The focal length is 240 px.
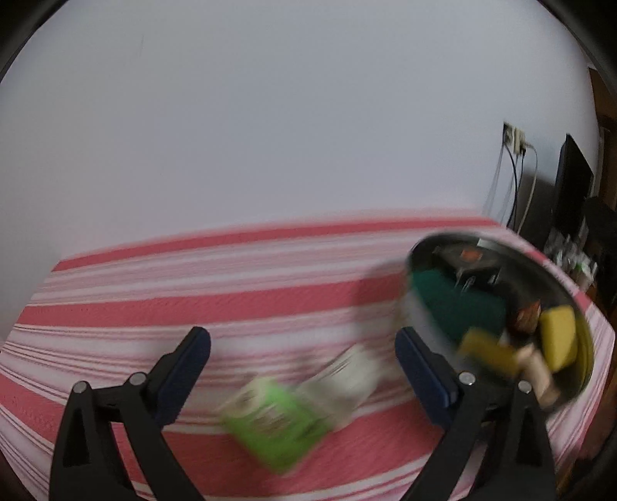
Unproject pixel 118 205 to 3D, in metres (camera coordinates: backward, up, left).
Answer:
(-0.363, 0.116, 0.373)

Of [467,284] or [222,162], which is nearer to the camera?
[467,284]

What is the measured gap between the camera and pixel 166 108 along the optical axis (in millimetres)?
293

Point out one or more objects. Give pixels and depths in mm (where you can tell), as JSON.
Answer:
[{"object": "green packet", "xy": [274, 420], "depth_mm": 136}, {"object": "beige packet", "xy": [540, 376]}, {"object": "metal bowl", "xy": [552, 281]}]

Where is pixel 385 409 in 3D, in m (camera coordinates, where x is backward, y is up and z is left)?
(-0.165, -0.124, -0.070)

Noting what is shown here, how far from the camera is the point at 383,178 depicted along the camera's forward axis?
0.47 meters

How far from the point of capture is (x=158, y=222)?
0.41 metres

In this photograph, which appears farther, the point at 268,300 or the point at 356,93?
the point at 356,93

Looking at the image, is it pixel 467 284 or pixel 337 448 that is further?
pixel 467 284

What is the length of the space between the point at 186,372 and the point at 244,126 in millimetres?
393

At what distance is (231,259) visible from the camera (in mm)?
358

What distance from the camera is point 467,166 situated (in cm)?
48.8

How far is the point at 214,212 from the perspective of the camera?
0.43 m

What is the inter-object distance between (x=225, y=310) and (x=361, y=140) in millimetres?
389

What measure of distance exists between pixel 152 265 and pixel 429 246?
0.42 meters

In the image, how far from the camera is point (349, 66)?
0.32 metres

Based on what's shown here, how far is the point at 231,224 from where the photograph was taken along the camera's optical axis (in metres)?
0.45

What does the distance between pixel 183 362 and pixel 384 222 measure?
0.46 m
